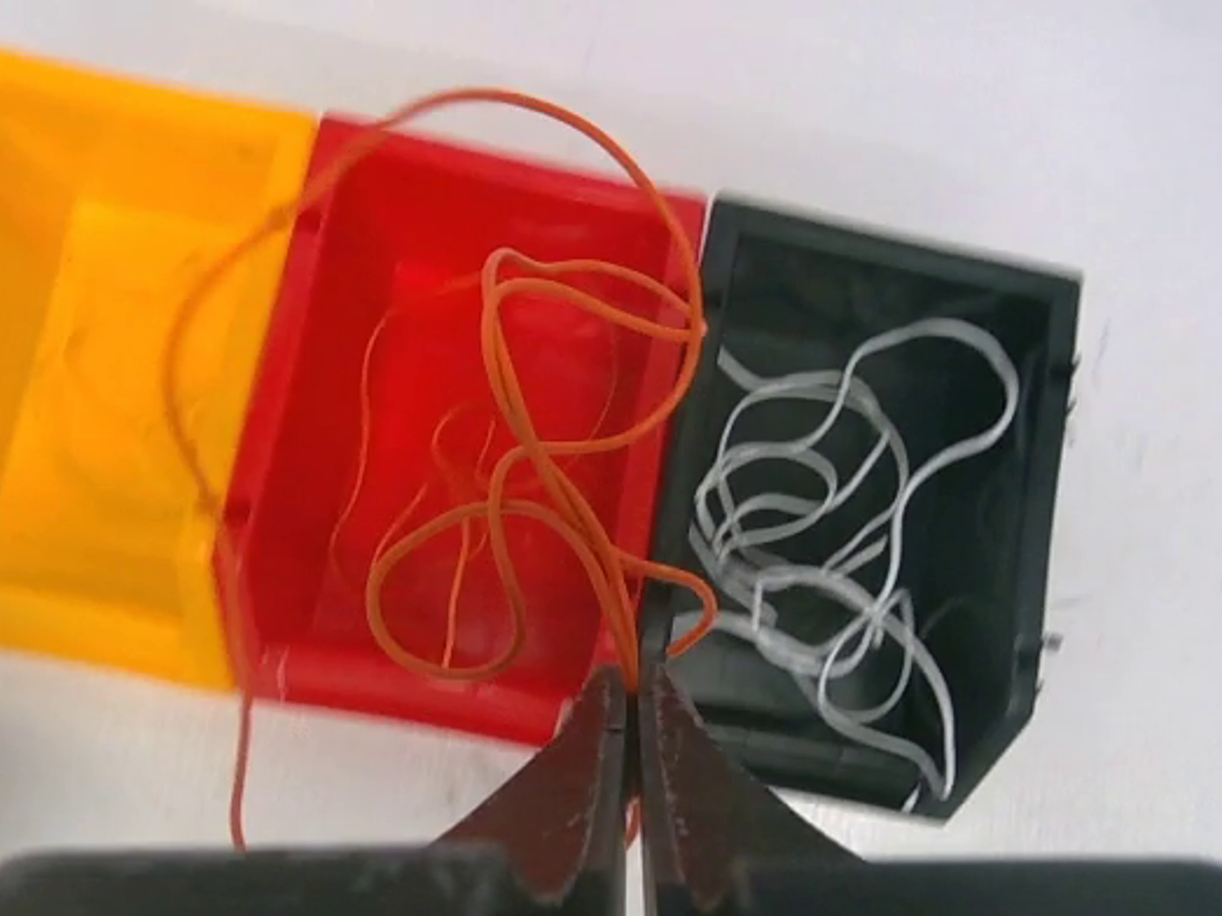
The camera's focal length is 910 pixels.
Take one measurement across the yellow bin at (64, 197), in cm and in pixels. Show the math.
True size ~ 17.6 cm
Edges: (21, 644), (108, 79)
Size in pixels = sqrt((108 - 21)**2 + (644 - 79)**2) = 572 px
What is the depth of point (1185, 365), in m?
0.370
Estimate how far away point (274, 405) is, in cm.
25.9
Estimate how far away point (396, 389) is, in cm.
33.7
